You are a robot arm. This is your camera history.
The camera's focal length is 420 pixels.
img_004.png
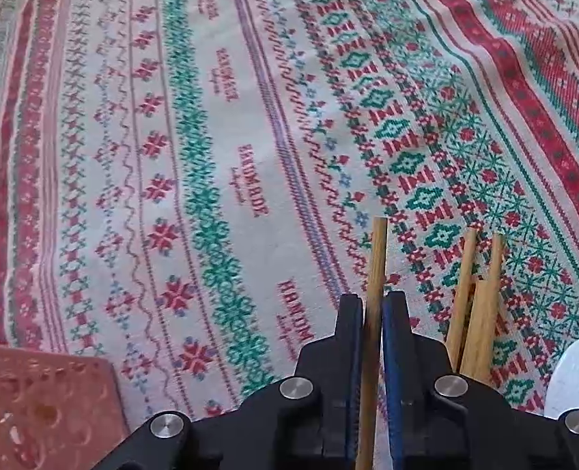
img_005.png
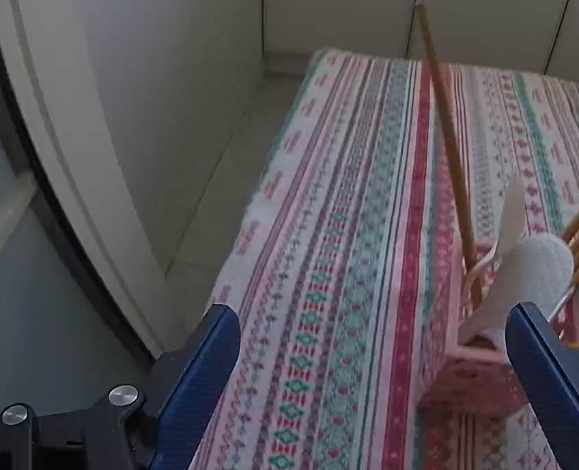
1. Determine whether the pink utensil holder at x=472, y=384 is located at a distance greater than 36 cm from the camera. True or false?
False.
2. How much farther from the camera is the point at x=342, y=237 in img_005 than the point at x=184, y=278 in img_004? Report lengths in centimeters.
17.5
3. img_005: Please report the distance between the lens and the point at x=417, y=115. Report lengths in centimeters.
48.3
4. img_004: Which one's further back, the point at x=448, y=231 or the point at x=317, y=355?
point at x=448, y=231
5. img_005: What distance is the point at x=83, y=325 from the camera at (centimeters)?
32.8
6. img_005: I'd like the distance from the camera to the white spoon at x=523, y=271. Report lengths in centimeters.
18.7
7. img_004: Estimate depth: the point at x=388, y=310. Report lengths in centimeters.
10.9
